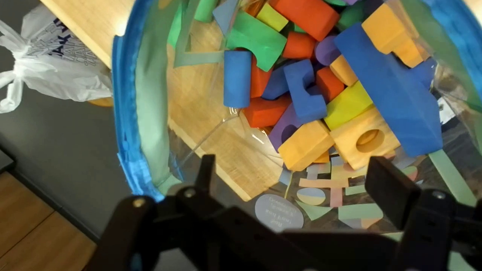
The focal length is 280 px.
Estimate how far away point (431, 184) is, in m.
0.28
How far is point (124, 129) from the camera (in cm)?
25.2
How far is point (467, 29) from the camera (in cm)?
13.9
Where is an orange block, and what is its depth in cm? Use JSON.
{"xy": [306, 144], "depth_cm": 38.9}
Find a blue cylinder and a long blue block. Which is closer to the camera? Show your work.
Blue cylinder: pixel (237, 79), depth ≈ 38.0 cm
Long blue block: pixel (391, 93), depth ≈ 30.7 cm
Depths: 30.7 < 38.0
Closer to the camera: long blue block
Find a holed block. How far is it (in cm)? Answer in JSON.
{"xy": [350, 150], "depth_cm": 37.4}
